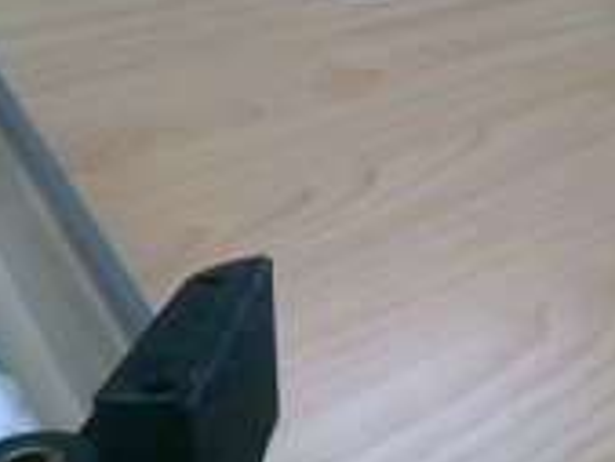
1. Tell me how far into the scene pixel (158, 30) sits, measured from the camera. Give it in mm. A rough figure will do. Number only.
410
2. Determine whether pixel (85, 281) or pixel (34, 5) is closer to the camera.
pixel (85, 281)
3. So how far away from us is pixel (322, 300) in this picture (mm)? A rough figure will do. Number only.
295
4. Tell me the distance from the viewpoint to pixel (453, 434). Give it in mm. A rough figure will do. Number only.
258
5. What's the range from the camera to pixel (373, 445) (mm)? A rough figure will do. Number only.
253
